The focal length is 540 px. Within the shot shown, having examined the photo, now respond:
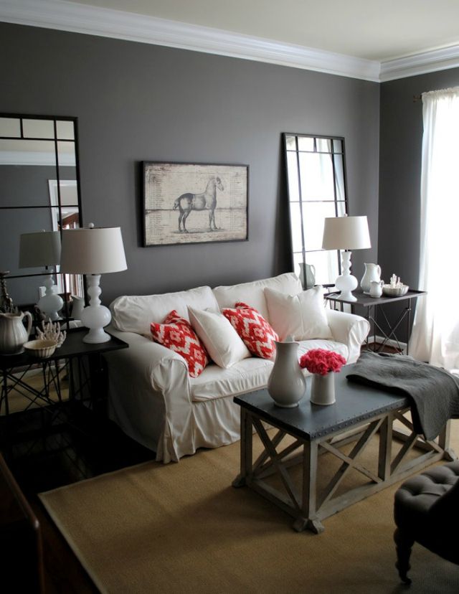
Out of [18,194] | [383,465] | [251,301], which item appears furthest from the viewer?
[251,301]

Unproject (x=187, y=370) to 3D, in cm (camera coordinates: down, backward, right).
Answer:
(43, -317, -25)

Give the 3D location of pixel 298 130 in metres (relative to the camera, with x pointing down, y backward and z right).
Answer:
(-1.47, -4.77, 0.61)

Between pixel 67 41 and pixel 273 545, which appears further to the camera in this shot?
pixel 67 41

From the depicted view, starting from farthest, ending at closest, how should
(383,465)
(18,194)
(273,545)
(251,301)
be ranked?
(251,301) → (18,194) → (383,465) → (273,545)

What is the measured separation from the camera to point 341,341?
416 cm

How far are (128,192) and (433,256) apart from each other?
2788 mm

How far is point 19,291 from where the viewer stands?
352 centimetres

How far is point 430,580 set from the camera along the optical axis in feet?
7.17

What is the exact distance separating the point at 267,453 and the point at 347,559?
2.22 feet

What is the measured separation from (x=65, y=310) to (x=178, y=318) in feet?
2.53

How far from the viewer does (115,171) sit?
12.6 feet

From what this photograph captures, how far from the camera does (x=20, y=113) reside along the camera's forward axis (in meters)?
3.42

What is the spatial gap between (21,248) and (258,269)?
2.00m

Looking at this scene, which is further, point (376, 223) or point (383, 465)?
point (376, 223)

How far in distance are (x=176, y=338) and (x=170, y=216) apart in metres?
1.10

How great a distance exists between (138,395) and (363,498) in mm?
1422

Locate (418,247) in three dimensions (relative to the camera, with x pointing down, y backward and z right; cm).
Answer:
(-47, -516, 181)

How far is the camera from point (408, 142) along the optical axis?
16.7 feet

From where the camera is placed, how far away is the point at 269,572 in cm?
226

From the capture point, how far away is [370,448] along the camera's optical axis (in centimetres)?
336

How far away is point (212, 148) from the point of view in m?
4.29
